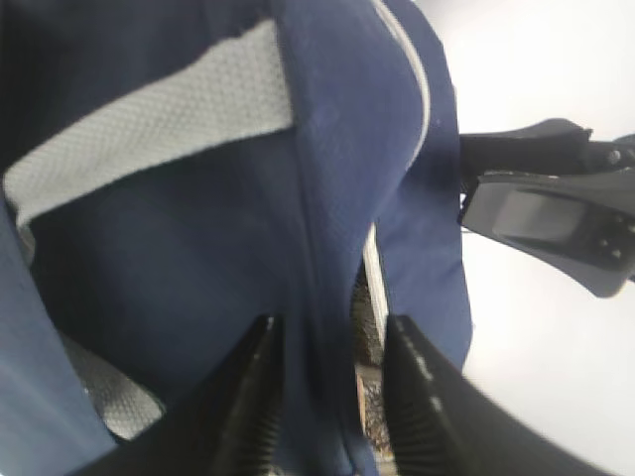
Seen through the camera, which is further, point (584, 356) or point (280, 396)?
point (584, 356)

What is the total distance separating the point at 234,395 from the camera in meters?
0.081

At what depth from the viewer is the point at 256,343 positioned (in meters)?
0.099

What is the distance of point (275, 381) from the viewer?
102 millimetres

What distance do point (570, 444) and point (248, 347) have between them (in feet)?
2.401

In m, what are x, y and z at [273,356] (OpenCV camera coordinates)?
(-0.009, 0.027, 0.099)

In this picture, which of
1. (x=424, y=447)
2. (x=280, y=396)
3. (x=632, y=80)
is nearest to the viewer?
(x=424, y=447)

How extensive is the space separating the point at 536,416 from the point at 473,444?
717 mm

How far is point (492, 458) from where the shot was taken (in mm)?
64

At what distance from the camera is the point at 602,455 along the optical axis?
660 millimetres

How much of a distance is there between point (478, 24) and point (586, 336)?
41.6 cm

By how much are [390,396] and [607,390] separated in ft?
2.196

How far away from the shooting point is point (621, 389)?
24.96 inches

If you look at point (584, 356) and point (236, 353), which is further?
point (584, 356)

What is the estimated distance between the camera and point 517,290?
651 mm

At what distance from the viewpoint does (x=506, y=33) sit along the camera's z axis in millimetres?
558

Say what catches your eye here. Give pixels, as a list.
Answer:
- grey strap handle (150,119)

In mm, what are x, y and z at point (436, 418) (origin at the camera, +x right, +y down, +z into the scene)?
(18, 31, 76)
